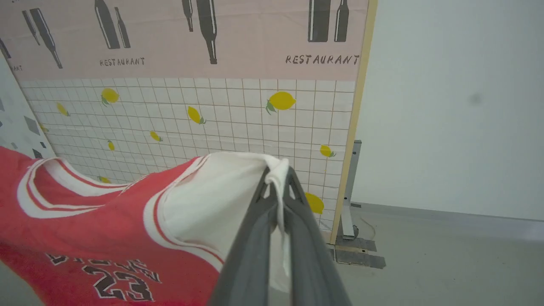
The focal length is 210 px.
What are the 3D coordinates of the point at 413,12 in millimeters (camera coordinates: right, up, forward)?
(380, 379, 554)

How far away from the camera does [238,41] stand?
0.526 metres

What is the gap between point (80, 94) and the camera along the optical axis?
2.351 ft

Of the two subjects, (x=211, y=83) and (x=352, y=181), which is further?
(x=352, y=181)

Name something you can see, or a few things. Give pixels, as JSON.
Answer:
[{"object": "garment", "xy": [84, 237]}]

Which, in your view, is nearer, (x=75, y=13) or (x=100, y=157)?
(x=75, y=13)

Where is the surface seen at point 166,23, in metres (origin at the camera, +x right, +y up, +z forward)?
(-0.280, 0.339, 0.540)

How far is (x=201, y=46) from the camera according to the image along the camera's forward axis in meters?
0.552

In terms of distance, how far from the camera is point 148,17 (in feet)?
1.773

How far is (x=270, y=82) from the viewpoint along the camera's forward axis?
557mm

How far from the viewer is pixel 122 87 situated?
664 mm

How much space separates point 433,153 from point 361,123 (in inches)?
10.78

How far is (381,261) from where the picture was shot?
73.5cm

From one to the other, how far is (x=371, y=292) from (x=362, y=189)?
0.366m

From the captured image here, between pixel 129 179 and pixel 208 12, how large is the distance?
2.472ft

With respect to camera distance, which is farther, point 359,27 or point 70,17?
point 70,17

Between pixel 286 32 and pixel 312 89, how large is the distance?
0.487ft

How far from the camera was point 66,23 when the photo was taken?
0.592 meters
